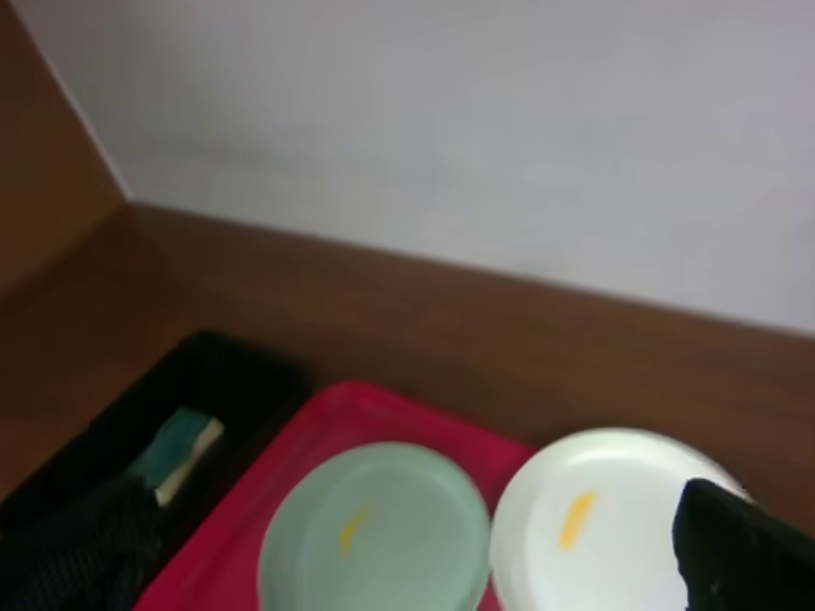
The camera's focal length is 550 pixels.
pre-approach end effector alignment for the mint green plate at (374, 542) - Left 3.2 centimetres; down 29.5 centimetres
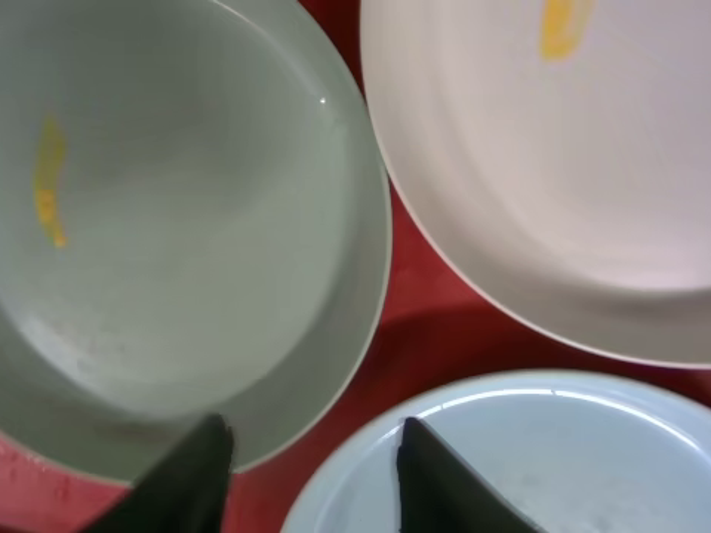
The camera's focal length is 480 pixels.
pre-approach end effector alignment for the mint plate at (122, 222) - Left 7.2 centimetres; up 1.0 centimetres
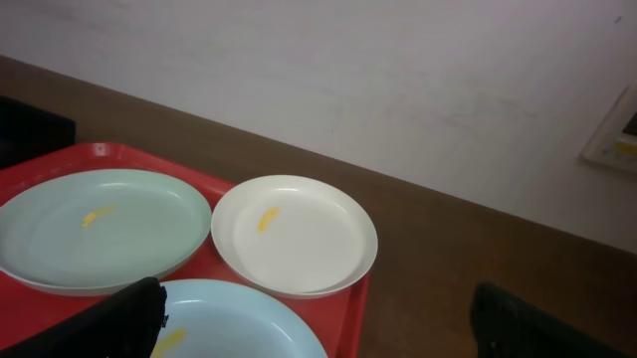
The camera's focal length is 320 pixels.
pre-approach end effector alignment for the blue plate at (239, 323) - Left 6.6 centimetres; down 15.5 centimetres
